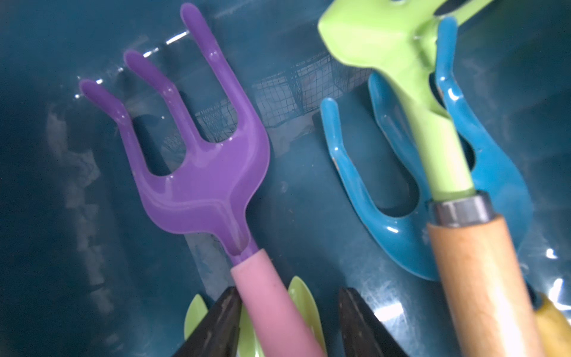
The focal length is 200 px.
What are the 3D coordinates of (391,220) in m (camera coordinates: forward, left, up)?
(0.094, -0.048, -0.017)

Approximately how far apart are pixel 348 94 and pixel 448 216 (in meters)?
0.066

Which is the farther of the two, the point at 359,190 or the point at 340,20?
the point at 359,190

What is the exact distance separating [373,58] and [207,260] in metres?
0.112

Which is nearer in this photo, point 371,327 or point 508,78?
point 371,327

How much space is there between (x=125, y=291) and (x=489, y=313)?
15.5 cm

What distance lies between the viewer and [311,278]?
99 mm

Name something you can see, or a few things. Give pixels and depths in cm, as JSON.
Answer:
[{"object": "wooden-handled green rake", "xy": [469, 271], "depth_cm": 6.5}, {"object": "hand rake", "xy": [198, 186], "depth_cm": 9.8}]

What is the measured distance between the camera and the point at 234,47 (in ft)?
0.348

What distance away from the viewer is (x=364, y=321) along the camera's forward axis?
67 mm

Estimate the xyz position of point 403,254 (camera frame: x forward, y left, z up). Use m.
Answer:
(0.091, -0.052, -0.031)

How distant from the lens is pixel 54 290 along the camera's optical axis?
9.9 centimetres

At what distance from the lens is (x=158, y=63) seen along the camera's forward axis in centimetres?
11.2

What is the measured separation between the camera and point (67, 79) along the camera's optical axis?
0.330ft

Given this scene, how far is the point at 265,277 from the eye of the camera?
3.19 inches

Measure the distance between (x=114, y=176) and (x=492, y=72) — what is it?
0.198 metres

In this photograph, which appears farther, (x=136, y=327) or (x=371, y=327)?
(x=136, y=327)

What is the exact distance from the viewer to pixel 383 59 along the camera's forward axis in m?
0.074
